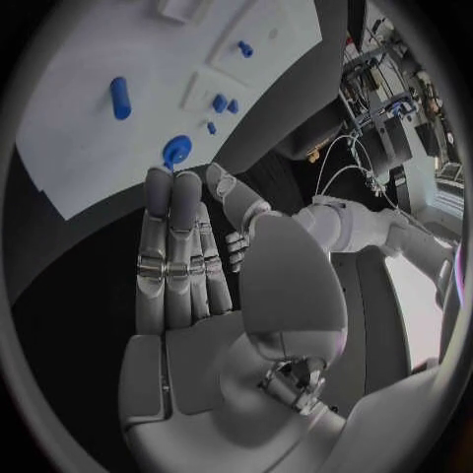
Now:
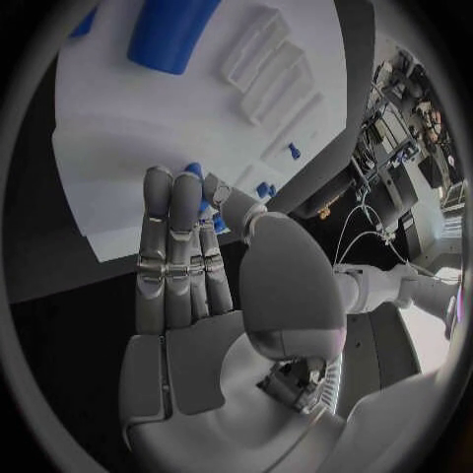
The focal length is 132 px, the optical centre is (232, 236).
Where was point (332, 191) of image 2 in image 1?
[322, 134]
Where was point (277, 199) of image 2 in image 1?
[246, 124]
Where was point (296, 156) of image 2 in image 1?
[247, 52]
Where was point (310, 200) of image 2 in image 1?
[297, 140]
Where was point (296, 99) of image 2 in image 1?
out of view
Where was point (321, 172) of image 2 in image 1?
[302, 98]
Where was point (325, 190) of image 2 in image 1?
[314, 131]
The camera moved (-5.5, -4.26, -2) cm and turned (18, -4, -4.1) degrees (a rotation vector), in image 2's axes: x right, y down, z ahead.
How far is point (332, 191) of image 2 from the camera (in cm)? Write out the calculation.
Match in image 1: (322, 134)
Lens distortion: too large to triangulate
Depth by eye ≈ 114.5 cm
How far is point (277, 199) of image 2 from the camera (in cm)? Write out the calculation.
Match in image 1: (246, 124)
Lens distortion: too large to triangulate
Depth by eye ≈ 40.0 cm
